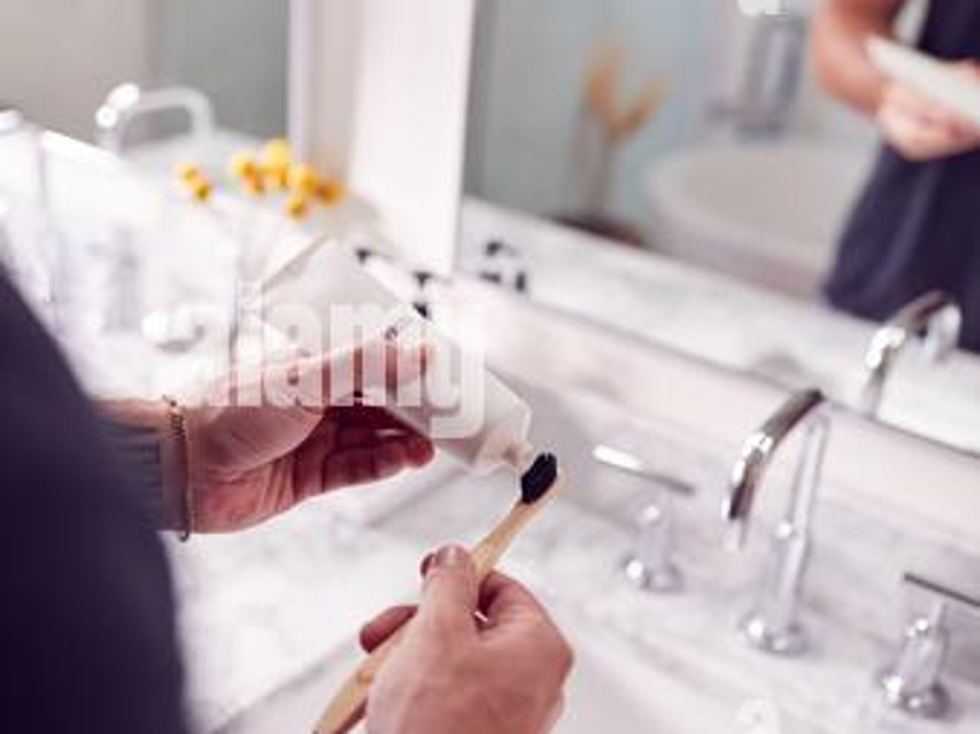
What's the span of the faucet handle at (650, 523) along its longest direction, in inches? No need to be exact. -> About 4 in, I think.
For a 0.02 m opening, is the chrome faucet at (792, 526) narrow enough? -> No
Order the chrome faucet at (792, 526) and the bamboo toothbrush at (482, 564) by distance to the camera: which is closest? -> The bamboo toothbrush, I think.
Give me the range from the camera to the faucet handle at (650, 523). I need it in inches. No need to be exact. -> The faucet handle at (650, 523) sits about 50 in away.
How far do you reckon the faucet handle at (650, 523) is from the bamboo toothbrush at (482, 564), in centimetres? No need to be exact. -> Around 35 cm.
